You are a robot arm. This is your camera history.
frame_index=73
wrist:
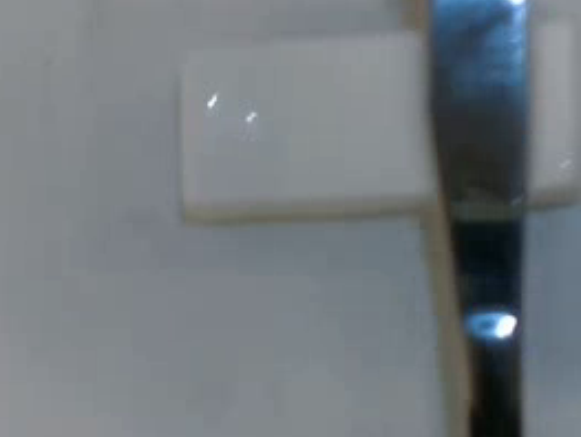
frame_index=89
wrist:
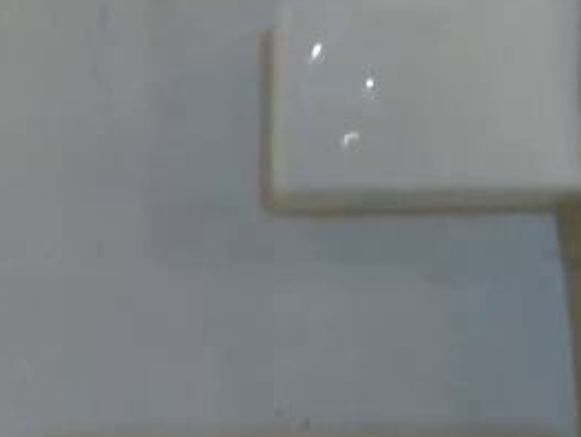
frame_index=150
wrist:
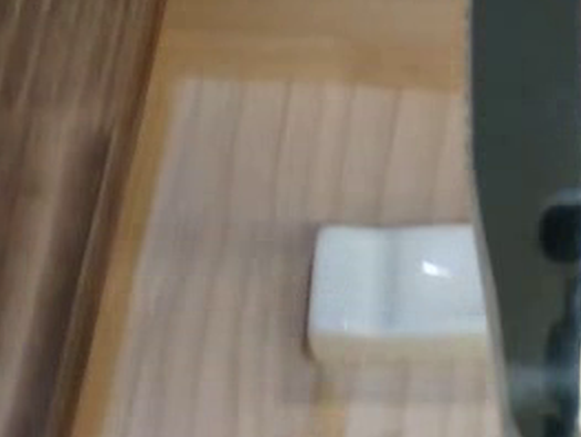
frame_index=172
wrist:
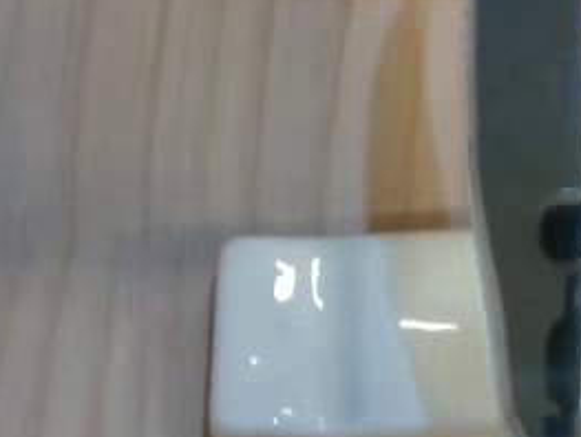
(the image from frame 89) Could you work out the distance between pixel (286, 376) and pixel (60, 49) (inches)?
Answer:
It comes to 2.6 inches.
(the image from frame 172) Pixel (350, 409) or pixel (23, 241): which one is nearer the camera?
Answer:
Pixel (350, 409) is closer.
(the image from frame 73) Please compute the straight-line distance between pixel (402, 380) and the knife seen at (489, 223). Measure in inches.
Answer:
About 1.4 inches.
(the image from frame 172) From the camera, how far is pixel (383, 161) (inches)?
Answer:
I'd say 11.0 inches.
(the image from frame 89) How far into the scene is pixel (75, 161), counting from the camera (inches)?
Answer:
The camera is 8.7 inches from pixel (75, 161).
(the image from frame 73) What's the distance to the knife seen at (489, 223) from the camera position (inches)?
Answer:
Maybe 9.4 inches.
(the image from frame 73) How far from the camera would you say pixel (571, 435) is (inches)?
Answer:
9.6 inches.
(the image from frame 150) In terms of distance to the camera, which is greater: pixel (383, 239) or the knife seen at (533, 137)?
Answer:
Pixel (383, 239) is further away.
